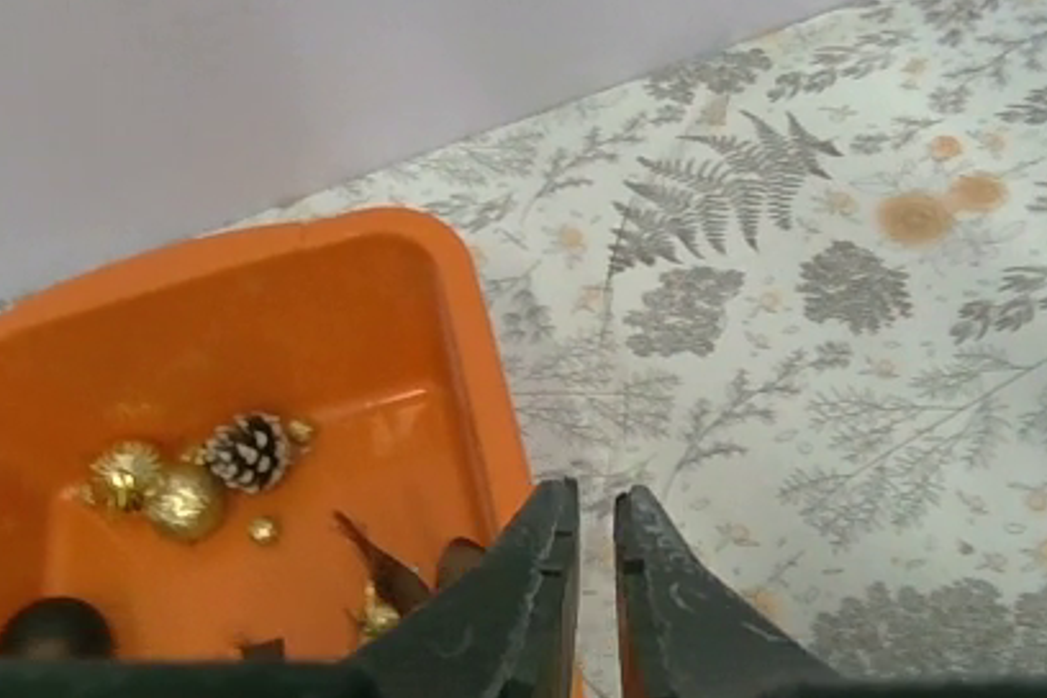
width across the gold ornament at pixel [183, 504]: 35 millimeters.
camera depth of the gold ornament at pixel [183, 504]: 479 millimeters.
distance from the orange tray at pixel [342, 324] to the pine cone at pixel [247, 452]: 77 millimeters.
grip width for the pine cone at pixel [247, 452]: 41 millimeters.
